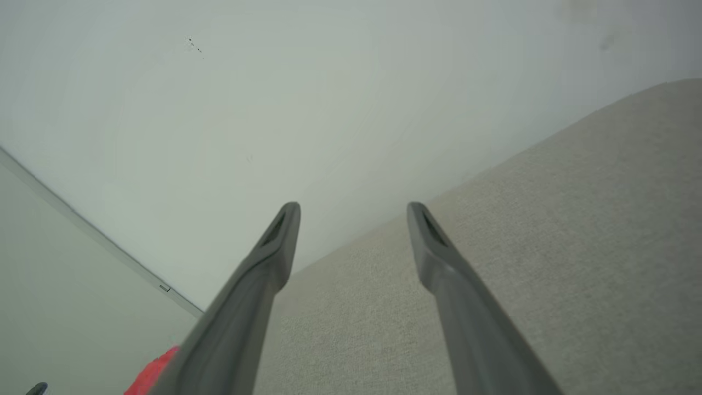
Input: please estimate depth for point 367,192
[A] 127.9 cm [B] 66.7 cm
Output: B
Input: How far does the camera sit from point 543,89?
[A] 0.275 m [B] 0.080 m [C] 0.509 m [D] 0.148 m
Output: C
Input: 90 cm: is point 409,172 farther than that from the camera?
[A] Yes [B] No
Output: B
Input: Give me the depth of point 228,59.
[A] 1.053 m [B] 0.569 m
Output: B
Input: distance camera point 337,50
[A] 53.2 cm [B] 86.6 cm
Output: A
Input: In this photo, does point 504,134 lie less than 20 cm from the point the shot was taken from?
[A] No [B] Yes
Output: A
